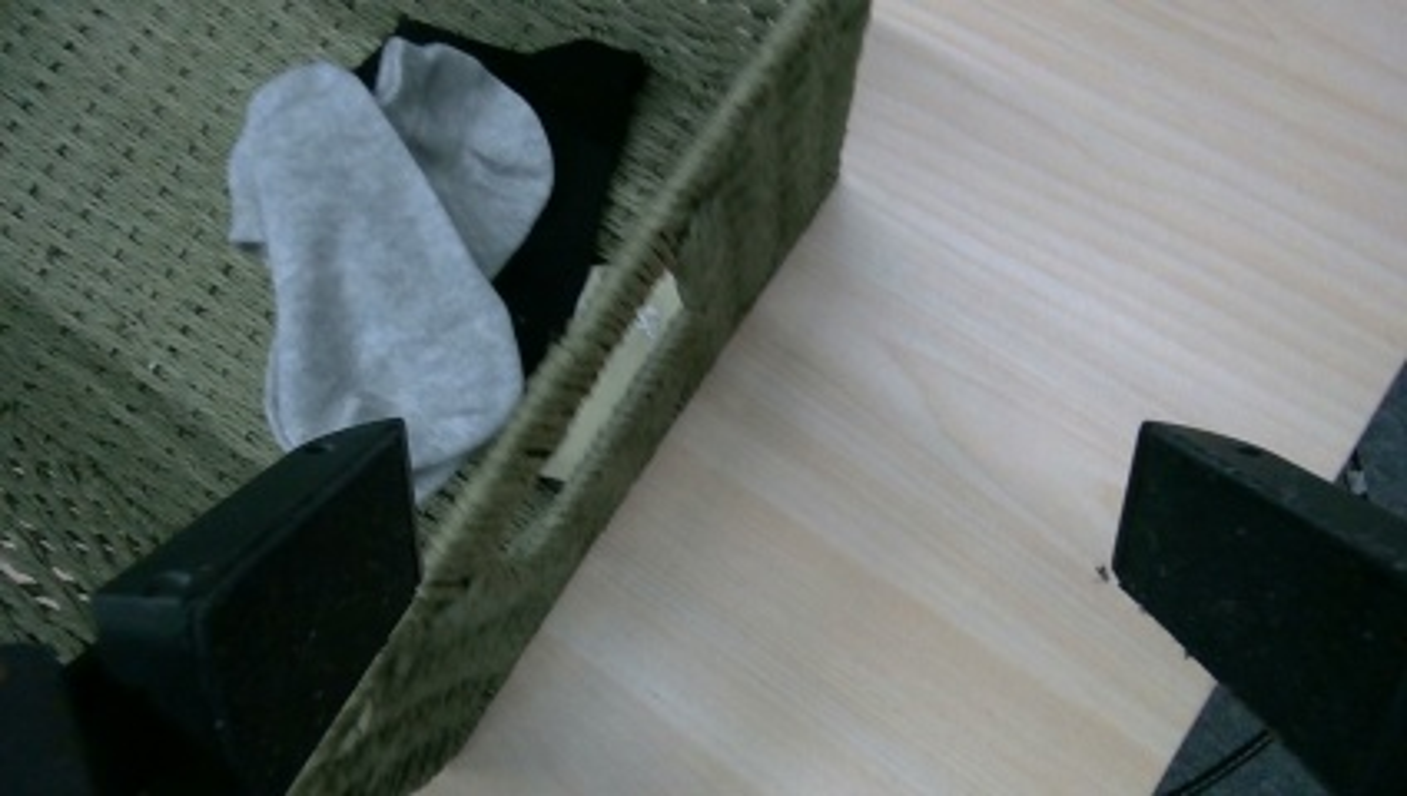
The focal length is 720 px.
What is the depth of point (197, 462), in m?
0.28
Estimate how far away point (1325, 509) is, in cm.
6.7
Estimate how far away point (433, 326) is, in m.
0.21
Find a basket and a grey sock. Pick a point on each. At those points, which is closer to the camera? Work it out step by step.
Basket: pixel (134, 300), depth ≈ 28.9 cm
Grey sock: pixel (393, 333), depth ≈ 21.4 cm
Depths: 21.4 < 28.9
Closer: grey sock
